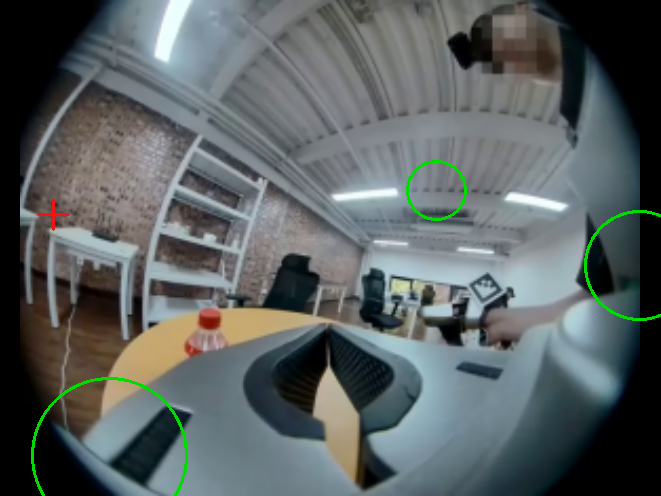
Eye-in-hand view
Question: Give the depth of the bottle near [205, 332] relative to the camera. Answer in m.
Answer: About 0.14 m

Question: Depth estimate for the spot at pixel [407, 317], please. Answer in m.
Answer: About 4.27 m

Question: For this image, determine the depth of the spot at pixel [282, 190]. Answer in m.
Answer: About 2.76 m

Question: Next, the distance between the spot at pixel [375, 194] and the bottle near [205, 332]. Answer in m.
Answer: About 2.50 m

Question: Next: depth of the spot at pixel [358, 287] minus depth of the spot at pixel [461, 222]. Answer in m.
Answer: About 3.46 m

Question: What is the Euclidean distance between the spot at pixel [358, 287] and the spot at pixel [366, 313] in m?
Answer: About 4.50 m

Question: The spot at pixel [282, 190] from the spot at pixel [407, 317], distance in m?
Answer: About 5.15 m

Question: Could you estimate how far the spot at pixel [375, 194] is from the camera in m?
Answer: About 2.25 m

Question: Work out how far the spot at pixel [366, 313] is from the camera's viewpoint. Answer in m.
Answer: About 1.98 m

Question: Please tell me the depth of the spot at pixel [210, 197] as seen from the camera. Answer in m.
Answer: About 1.54 m

